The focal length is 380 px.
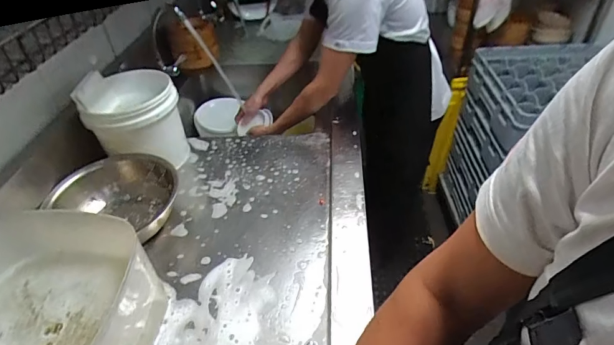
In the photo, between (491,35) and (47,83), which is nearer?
(47,83)

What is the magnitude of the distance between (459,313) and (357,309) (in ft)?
0.943

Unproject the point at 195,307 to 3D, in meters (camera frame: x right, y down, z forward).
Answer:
(-0.198, 0.242, 0.680)

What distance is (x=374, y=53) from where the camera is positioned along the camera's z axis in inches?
43.51

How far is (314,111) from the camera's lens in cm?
117.9

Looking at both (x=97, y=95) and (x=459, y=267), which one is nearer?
(x=459, y=267)

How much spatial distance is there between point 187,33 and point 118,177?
557 mm

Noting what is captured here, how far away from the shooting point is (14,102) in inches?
33.59

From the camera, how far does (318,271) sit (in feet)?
2.398

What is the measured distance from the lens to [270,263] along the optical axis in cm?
74.7

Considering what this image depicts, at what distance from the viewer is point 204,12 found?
195.9 centimetres

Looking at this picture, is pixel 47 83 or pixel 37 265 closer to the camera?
pixel 37 265

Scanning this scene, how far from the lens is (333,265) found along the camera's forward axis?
27.74 inches

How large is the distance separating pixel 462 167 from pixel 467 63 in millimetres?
548

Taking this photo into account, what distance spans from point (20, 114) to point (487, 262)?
39.30 inches

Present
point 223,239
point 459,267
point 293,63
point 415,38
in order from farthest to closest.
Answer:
point 293,63, point 415,38, point 223,239, point 459,267

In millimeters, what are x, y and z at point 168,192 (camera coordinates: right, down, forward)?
(-325, 47, 894)

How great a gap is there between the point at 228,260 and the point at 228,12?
1.630 m

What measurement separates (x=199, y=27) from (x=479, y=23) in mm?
1208

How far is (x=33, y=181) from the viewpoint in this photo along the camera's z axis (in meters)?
0.903

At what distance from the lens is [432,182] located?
197.2 cm

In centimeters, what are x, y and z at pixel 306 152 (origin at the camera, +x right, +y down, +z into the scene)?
(-0.3, -5.3, 102.7)

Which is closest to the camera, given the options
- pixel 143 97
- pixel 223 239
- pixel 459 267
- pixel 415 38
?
pixel 459 267
